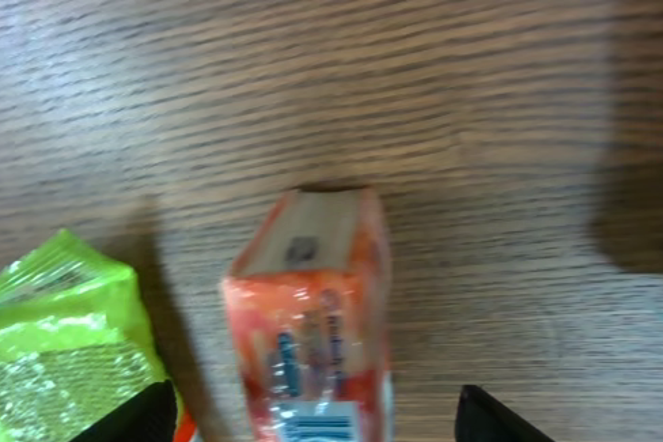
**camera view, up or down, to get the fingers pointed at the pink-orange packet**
up

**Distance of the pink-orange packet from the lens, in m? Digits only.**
0.074

